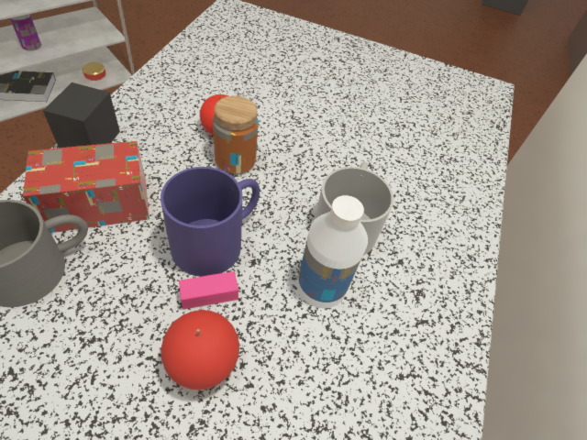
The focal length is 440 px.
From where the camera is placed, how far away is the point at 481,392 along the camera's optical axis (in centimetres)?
46.9

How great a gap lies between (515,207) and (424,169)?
293 mm

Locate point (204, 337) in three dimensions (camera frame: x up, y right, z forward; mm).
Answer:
(-108, -81, 400)

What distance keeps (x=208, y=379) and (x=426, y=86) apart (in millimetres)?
657

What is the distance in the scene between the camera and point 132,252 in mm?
525

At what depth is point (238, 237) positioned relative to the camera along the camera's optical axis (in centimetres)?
49.9

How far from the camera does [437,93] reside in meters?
0.802

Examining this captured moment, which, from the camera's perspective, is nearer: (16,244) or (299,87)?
(16,244)

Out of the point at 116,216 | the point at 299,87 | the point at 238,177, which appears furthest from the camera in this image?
the point at 299,87

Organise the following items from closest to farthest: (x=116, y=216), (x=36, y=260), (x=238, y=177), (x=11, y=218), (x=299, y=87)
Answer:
(x=36, y=260) < (x=11, y=218) < (x=116, y=216) < (x=238, y=177) < (x=299, y=87)

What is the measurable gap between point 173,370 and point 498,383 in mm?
491

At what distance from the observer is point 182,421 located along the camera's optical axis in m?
0.419

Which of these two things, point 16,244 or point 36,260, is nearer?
point 36,260

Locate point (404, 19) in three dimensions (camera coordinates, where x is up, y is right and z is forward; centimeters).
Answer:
(110.7, 61.1, 240.4)

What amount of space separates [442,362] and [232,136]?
1.214 feet

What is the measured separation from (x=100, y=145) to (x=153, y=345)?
250 mm

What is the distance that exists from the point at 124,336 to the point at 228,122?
279 millimetres

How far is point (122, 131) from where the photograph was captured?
64.8 centimetres

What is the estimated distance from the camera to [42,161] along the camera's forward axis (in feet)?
1.652

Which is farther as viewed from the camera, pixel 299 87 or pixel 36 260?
pixel 299 87

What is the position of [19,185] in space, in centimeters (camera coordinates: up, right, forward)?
(4.5, -35.7, 56.7)

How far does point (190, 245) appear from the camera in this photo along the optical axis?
0.465 meters

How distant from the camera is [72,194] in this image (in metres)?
0.489
